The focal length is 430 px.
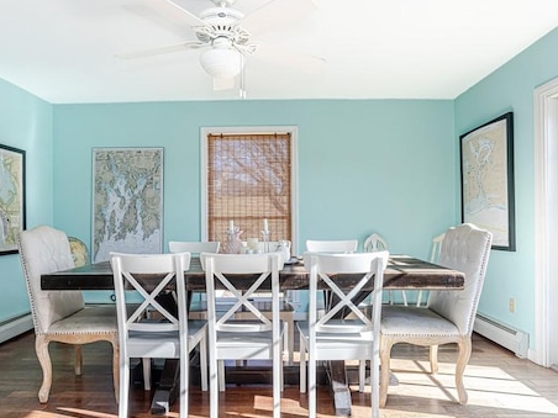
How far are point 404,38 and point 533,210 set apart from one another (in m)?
1.63

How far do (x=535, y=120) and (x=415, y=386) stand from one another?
2182mm

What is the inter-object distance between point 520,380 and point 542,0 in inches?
95.5

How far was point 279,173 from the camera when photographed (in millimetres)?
4863

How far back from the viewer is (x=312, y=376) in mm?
2160

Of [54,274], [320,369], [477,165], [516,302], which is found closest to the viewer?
[54,274]

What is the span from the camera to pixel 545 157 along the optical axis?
323 cm

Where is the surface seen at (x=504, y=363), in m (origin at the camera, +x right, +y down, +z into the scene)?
(1.69, 1.16, 3.22)

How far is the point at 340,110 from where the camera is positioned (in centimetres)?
486

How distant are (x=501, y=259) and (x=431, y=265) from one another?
145 cm

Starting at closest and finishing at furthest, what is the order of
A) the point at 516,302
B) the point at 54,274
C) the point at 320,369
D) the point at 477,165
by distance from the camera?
the point at 54,274 < the point at 320,369 < the point at 516,302 < the point at 477,165

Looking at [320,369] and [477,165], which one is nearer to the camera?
[320,369]

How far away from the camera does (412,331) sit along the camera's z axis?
2.45 metres

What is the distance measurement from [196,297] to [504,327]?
10.0 feet

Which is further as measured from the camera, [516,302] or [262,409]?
[516,302]

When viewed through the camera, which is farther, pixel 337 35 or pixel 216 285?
pixel 337 35

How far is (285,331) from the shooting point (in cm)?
327

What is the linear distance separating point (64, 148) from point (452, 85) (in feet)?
13.9

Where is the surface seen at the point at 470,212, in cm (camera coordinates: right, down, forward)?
(195, 4, 444)

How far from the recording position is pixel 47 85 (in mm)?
4170

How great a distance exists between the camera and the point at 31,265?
8.07 feet

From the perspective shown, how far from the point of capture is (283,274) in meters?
2.30

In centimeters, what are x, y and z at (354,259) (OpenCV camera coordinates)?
(37, 25, 212)
